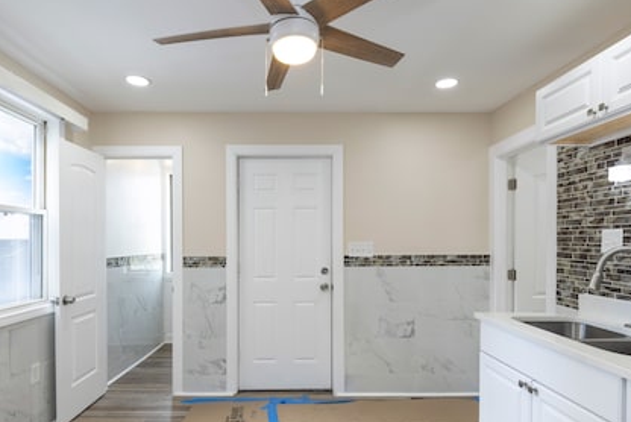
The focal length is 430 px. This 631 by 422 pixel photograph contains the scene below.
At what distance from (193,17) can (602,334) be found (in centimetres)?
252

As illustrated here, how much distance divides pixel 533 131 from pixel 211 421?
301 cm

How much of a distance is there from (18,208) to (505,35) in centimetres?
299

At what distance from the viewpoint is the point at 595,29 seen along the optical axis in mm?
2385

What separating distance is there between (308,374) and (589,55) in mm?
2958

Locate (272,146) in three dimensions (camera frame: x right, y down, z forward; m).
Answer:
(-0.37, -0.52, 3.62)

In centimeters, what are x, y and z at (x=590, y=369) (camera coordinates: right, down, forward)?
(98, 57, 158)

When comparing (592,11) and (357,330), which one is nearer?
(592,11)

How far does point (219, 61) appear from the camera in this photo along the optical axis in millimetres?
2629

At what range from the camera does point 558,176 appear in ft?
9.25

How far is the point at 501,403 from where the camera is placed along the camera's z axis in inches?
86.4

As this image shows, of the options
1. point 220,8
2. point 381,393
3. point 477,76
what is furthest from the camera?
point 381,393

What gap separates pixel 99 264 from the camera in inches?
130

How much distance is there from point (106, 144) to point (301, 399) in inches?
103

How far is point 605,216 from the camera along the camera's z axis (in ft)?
7.91

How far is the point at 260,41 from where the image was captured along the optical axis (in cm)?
238

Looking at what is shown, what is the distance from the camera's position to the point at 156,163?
16.7ft

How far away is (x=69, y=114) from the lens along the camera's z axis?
9.75 ft

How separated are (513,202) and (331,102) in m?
1.65

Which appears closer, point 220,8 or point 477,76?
point 220,8

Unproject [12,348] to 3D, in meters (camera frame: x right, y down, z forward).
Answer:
(-1.79, 0.81, 2.41)

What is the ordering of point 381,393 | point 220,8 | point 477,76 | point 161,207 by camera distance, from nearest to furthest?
point 220,8, point 477,76, point 381,393, point 161,207
